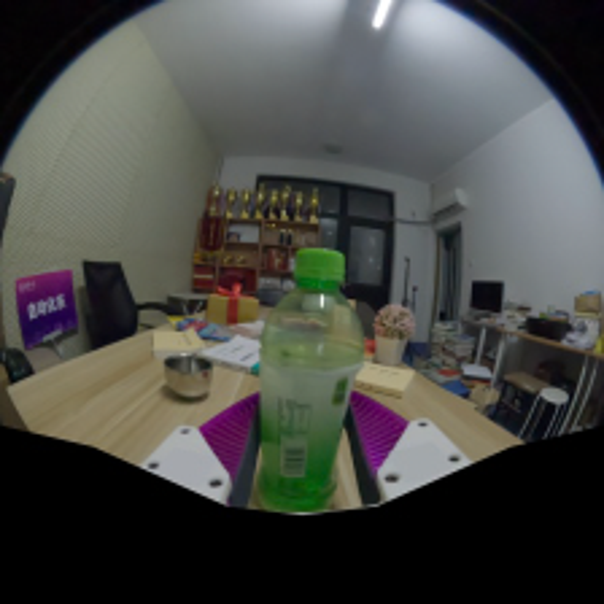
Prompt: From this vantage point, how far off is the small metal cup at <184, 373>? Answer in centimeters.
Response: 29

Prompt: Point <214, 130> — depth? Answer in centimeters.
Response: 251

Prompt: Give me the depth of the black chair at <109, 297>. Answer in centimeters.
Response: 111

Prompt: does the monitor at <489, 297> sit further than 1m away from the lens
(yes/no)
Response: Yes

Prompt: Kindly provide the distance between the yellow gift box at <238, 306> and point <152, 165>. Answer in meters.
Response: 1.96

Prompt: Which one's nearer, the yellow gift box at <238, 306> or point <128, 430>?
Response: point <128, 430>

